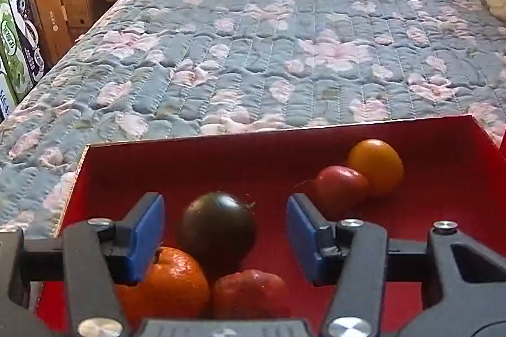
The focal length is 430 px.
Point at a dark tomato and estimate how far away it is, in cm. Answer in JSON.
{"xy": [219, 227], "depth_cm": 18.6}
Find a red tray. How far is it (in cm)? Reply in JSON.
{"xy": [136, 162], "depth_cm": 24.0}
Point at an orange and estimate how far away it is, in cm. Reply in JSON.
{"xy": [377, 164], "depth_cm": 22.1}
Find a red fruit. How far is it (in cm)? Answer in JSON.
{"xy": [251, 294], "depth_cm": 15.9}
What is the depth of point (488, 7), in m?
0.455
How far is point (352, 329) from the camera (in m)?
0.060
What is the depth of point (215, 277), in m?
0.184
